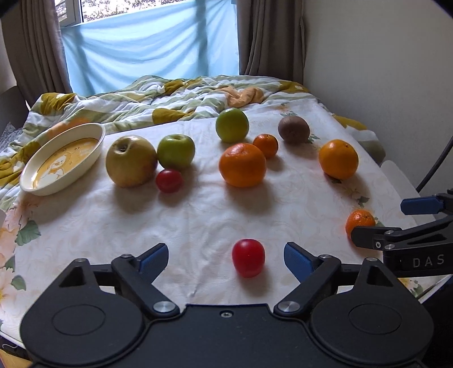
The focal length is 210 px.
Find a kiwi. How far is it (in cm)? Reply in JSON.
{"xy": [293, 128], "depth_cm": 29.3}
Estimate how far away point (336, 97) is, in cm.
91.7
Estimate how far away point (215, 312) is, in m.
0.060
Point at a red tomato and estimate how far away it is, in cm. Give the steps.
Position in the image: (249, 256)
Edge pixels: (232, 258), (265, 258)
Size in pixels = 265 - 232 = 33 px
Actual size: about 2.8 cm
Distance from the camera = focal length * actual size / size in pixels = 210 * 2.8 / 33 = 17.8 cm
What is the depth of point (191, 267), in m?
0.183
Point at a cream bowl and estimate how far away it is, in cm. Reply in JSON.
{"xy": [70, 153], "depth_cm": 32.0}
